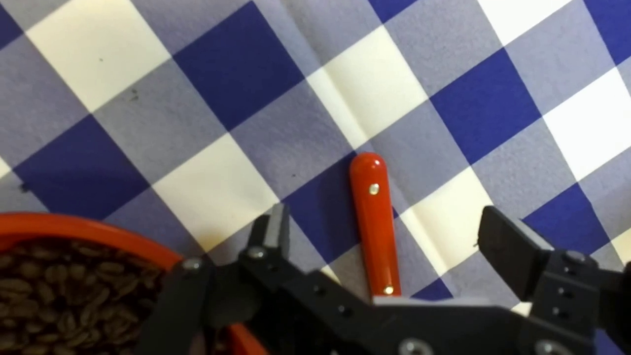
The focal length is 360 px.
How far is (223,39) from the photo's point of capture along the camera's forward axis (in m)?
0.160

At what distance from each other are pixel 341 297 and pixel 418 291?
112 mm

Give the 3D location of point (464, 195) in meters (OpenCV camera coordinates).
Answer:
(0.075, 0.009, 0.182)

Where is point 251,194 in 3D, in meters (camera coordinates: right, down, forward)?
(-0.030, 0.008, 0.171)

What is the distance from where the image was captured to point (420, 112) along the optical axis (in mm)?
174

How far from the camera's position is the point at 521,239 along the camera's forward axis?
0.130 metres

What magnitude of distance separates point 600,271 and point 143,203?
6.97 inches

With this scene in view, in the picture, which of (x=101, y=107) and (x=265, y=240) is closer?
(x=265, y=240)

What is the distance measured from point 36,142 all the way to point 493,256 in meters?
0.202

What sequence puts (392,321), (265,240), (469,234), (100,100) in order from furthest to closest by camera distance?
(469,234), (100,100), (265,240), (392,321)

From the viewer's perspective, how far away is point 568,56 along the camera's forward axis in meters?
0.178

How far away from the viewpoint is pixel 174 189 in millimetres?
166

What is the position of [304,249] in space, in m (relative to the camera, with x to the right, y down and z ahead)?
(-0.005, 0.036, 0.177)

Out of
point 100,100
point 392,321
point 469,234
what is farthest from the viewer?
point 469,234

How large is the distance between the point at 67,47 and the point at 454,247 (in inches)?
7.92

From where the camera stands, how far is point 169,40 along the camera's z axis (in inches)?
6.19

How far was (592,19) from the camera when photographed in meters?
0.176

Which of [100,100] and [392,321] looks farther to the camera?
[100,100]

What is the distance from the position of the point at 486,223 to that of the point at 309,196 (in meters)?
0.079

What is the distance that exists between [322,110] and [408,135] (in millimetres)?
44

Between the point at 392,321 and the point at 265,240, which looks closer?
the point at 392,321

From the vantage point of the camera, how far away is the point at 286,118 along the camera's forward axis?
0.167 m

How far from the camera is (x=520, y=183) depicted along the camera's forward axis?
0.605ft
